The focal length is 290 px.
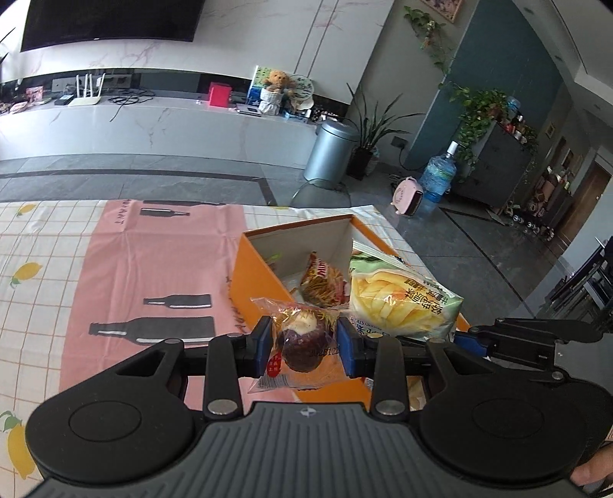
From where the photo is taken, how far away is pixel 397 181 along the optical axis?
2332mm

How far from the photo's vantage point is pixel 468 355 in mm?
82

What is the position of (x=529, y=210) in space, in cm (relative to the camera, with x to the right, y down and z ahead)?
(354.9, -73.4, 353.9)

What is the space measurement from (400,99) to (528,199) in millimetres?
3091

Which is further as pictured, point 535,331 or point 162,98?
point 162,98

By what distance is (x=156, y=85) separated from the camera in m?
1.382

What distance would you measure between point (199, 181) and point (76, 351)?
1.279 metres

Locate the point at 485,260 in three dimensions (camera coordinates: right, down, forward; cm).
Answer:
(136.3, 2.8, 189.1)

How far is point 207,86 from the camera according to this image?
1528 millimetres

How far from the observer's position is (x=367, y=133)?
1961 mm

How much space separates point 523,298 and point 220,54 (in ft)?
8.727

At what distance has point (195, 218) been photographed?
0.509 meters

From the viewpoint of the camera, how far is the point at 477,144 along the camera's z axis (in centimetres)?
221.0

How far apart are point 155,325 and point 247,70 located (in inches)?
68.22

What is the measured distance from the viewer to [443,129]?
225.0 cm

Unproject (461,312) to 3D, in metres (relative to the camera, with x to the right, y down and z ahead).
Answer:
(0.791, 0.285, 1.302)

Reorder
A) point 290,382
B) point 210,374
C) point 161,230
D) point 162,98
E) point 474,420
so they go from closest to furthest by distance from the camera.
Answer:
1. point 474,420
2. point 210,374
3. point 290,382
4. point 161,230
5. point 162,98

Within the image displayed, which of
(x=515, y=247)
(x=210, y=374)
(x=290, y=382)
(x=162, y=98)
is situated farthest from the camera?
(x=515, y=247)

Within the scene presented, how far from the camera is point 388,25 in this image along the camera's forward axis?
1.489 meters

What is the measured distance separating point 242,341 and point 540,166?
14.793ft

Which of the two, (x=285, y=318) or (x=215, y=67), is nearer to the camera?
(x=285, y=318)

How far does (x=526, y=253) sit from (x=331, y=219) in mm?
3195

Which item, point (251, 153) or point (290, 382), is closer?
point (290, 382)
